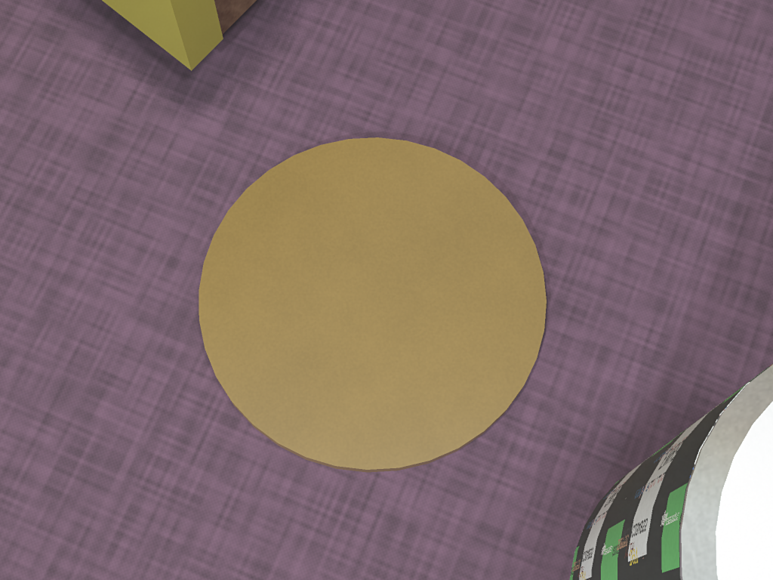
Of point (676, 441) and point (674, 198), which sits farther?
point (674, 198)

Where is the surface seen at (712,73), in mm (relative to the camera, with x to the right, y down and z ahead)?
(88, -58, 314)

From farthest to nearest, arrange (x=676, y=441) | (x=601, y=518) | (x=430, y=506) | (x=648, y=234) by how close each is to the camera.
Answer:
(x=648, y=234)
(x=430, y=506)
(x=601, y=518)
(x=676, y=441)

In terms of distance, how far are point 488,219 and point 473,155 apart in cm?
2.0

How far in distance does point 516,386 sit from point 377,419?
35 millimetres

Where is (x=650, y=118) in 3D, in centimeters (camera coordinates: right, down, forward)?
(7.0, -4.6, 31.0)

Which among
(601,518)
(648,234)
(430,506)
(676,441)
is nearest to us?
(676,441)

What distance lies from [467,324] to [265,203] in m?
0.060

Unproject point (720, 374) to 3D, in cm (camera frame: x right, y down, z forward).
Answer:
(8.3, 2.1, 28.9)

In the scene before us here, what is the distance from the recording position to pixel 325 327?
0.287 metres

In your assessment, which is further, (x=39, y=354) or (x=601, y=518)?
(x=39, y=354)

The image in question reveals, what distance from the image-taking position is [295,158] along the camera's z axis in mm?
301

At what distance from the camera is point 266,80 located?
0.312 m

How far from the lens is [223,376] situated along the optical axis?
0.283 metres

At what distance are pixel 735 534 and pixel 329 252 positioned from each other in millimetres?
148

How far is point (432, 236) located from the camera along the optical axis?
295 millimetres

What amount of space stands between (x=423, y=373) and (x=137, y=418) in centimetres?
7.0

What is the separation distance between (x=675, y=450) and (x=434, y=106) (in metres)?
0.139

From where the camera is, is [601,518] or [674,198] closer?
[601,518]

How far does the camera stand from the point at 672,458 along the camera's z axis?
199mm

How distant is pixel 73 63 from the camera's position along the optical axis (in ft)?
1.026

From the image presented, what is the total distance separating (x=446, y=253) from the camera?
293 millimetres

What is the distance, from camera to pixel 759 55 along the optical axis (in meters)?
0.316
